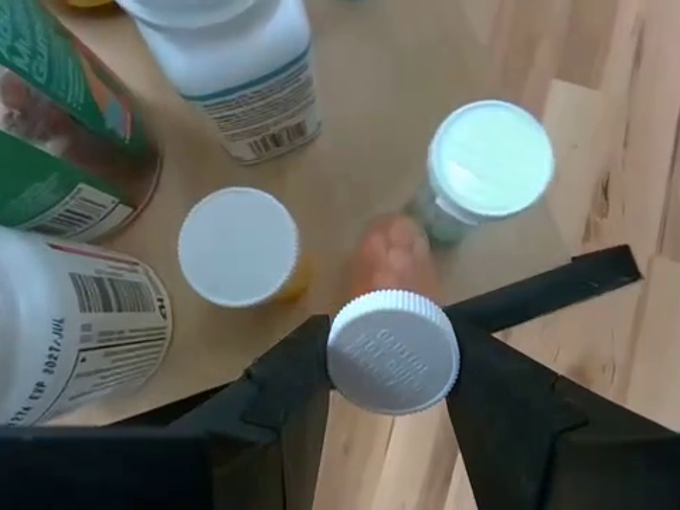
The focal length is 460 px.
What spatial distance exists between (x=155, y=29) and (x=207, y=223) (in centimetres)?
3.9

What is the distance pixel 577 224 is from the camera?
30.0 centimetres

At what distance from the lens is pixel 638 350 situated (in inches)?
11.41

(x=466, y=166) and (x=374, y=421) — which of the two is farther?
(x=374, y=421)

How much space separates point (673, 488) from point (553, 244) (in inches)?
4.93

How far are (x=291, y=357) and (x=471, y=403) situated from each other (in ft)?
0.113

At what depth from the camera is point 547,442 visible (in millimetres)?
59

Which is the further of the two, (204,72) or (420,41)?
(420,41)

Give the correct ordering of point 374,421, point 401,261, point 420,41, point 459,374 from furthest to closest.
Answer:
point 374,421
point 420,41
point 401,261
point 459,374

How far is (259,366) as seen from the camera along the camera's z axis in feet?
0.252

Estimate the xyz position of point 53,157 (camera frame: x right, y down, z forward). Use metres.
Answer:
(-0.070, -0.024, 0.113)

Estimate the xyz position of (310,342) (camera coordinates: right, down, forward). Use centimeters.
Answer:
(-0.5, 1.7, 8.8)

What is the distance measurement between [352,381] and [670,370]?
0.296 meters

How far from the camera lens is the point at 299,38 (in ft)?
0.339

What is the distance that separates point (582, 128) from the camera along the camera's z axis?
0.306 metres

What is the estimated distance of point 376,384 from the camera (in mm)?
86

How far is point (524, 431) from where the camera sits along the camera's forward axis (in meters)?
0.065

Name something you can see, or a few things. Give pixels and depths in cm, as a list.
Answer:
- large white bottle [10,340]: 8.9 cm
- held bottle [393,353]: 8.4 cm
